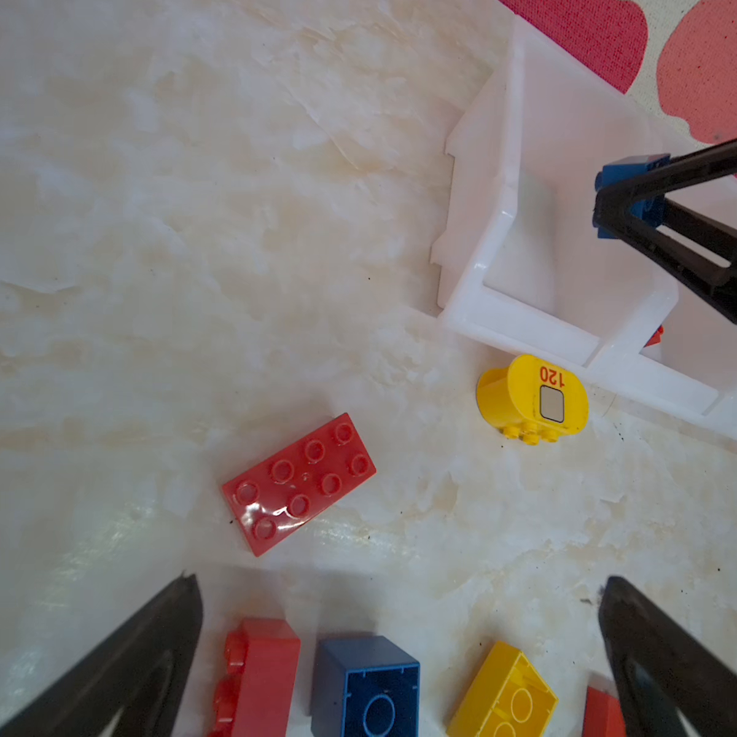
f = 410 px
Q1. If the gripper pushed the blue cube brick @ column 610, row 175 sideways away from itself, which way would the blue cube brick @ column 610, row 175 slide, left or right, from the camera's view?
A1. Right.

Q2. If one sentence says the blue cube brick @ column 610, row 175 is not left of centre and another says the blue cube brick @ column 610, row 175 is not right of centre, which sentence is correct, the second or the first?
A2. The first.

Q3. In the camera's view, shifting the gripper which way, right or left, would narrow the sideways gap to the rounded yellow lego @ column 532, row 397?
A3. Right.

